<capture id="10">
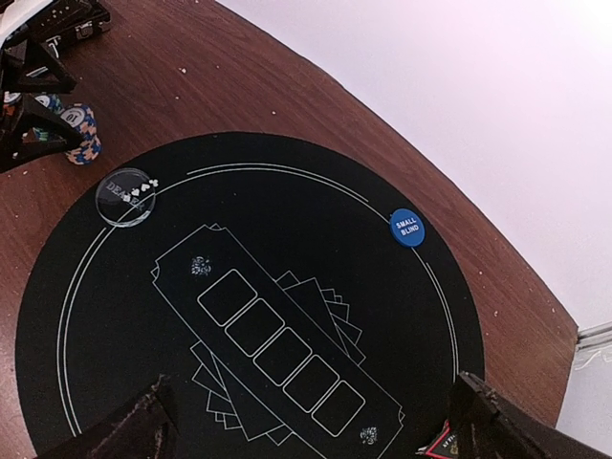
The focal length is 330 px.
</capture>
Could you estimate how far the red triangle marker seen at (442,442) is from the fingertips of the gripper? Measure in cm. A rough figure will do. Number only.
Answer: 27
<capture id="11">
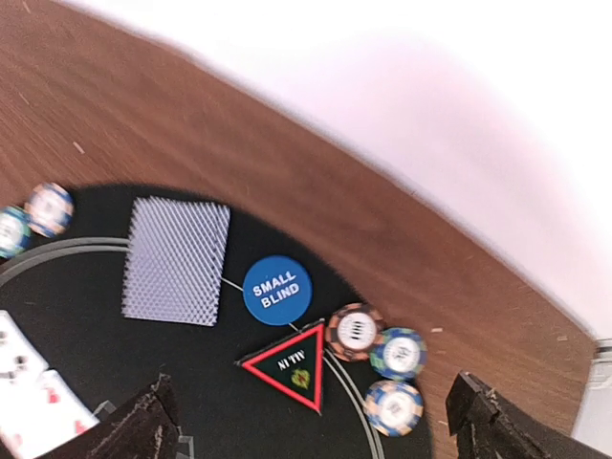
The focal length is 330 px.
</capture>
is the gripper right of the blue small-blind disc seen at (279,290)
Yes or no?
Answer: yes
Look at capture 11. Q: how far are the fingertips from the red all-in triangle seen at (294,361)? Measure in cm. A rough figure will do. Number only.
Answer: 12
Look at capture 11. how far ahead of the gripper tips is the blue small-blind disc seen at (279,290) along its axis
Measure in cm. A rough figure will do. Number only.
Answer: 13
